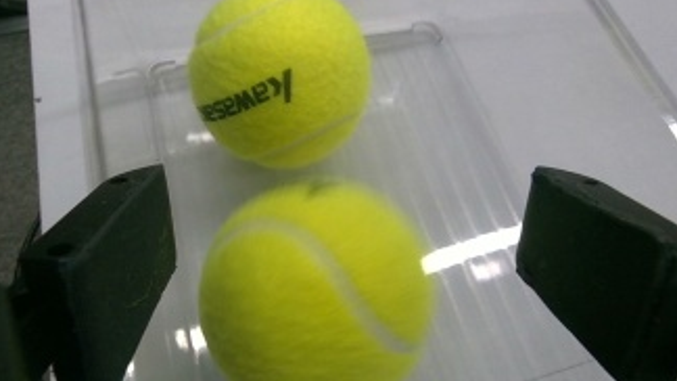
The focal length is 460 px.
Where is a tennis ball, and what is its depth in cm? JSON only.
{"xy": [278, 59], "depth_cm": 14.1}
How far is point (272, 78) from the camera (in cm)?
14.2
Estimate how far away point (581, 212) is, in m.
0.086
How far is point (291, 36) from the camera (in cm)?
14.1
